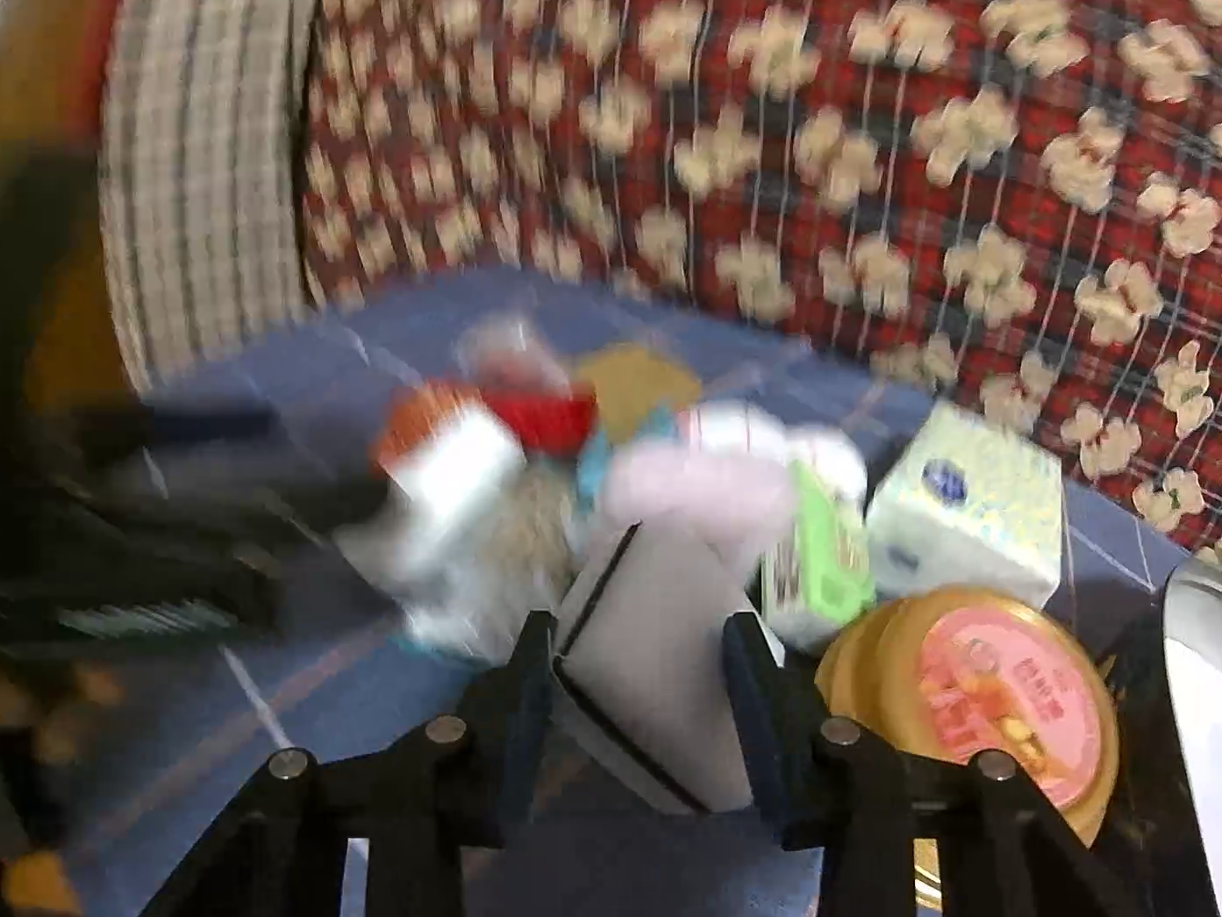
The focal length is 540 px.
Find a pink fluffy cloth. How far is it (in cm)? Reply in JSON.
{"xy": [736, 503], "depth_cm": 16.9}
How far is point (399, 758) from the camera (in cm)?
6.7
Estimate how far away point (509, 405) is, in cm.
23.3
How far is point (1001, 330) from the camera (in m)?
0.337
